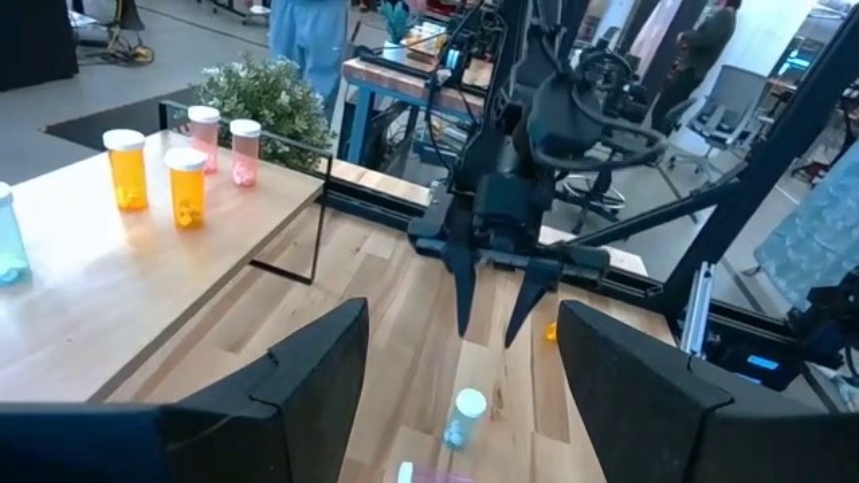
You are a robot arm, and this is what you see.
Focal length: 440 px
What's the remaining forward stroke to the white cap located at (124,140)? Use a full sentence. In the pointing direction, the distance still to close between the jaws and the white cap located at (124,140) is 0.238 meters.
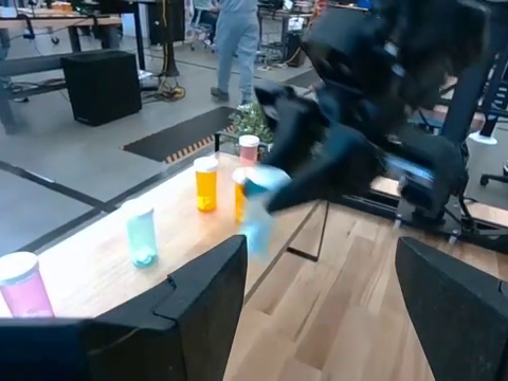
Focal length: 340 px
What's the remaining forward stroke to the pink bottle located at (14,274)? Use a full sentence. In the pointing direction, the distance still to close between the jaws and the pink bottle located at (14,274) is 0.093 meters.
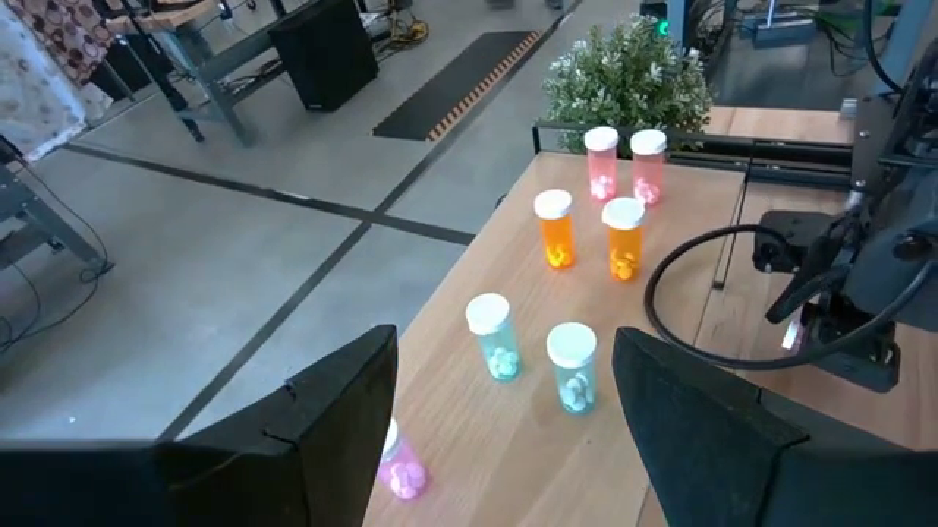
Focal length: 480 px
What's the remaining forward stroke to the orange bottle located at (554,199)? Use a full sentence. In the pointing direction, the distance still to close between the jaws and the orange bottle located at (554,199) is 0.245 meters.
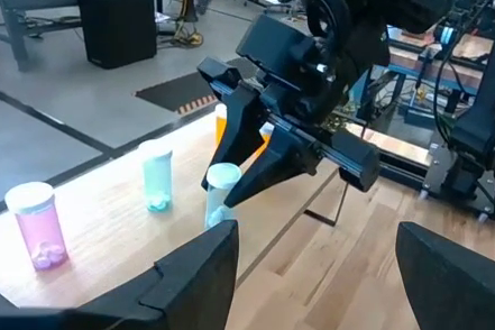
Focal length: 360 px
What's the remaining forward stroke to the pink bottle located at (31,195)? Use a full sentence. In the pointing direction, the distance still to close between the jaws and the pink bottle located at (31,195) is 0.116 meters.
